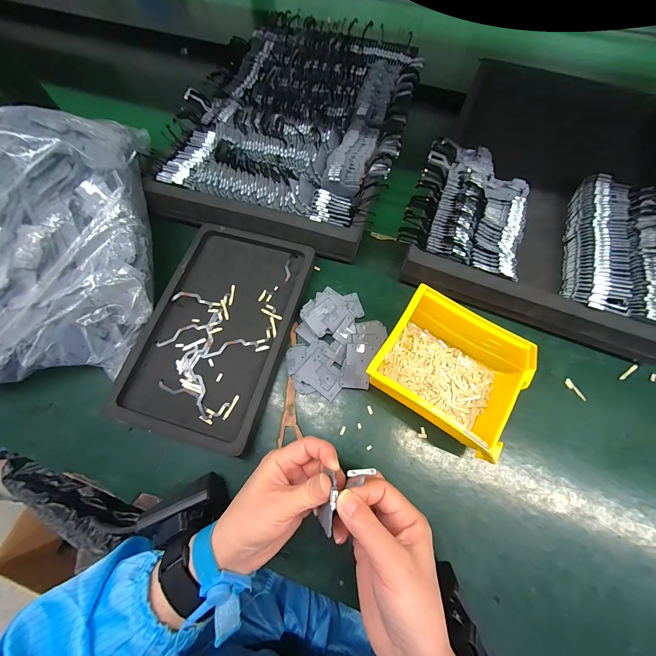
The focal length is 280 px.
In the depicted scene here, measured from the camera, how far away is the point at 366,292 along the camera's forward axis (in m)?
0.354

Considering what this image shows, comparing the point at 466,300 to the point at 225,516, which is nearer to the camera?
the point at 225,516

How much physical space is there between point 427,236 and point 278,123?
0.273 m

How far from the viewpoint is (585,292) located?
296 mm

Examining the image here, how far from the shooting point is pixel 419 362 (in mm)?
315

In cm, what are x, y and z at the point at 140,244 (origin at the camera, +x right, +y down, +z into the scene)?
(-21.2, -9.4, 32.1)

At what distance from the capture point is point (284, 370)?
319 mm

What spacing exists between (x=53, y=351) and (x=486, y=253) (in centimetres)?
47.3

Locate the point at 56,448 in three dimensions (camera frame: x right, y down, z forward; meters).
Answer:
(-0.297, 0.131, 0.310)

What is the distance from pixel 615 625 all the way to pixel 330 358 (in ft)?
1.079

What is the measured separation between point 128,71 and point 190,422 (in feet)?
2.951

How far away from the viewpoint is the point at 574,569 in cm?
25.3

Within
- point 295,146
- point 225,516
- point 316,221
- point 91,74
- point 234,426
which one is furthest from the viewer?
point 91,74

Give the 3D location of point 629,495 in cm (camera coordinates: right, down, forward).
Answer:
(29.0, 16.1, 27.3)

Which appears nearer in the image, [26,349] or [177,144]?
[26,349]

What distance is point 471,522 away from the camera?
0.887ft

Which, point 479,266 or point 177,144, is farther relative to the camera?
point 177,144

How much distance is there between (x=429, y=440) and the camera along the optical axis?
29.6cm

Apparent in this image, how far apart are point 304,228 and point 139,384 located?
0.254m

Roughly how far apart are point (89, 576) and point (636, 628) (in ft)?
1.504

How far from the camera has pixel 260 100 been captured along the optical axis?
423mm

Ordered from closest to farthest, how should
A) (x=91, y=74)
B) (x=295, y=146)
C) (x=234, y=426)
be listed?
1. (x=234, y=426)
2. (x=295, y=146)
3. (x=91, y=74)

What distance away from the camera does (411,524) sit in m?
0.213
